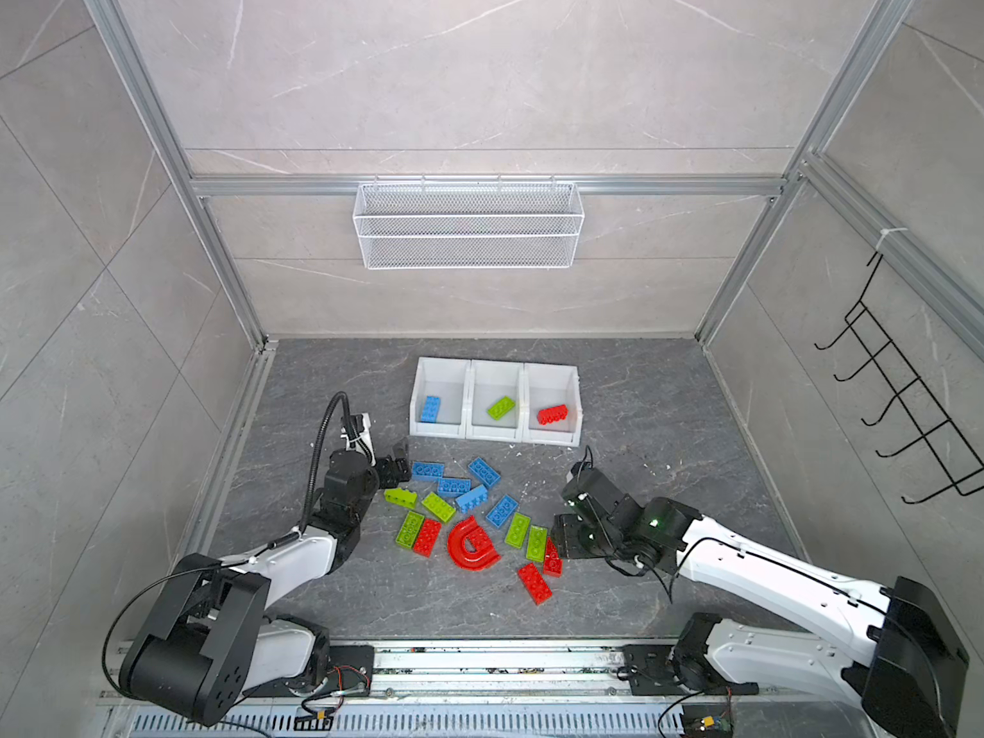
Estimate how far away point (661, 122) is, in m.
0.864
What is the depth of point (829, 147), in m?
0.864
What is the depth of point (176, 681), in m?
0.413
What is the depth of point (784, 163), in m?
0.923
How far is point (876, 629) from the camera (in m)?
0.418
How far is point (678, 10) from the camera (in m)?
0.733
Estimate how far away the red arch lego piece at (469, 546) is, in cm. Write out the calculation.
Endpoints: (454, 523), (484, 569)
Real size ≈ 9.9 cm
Size in pixels = √((484 - 454)² + (569 - 523)²) = 55 px
Focal length ≈ 470 px
Depth = focal length × real size / size in pixels = 470 × 9.9 / 55 = 84.6 cm
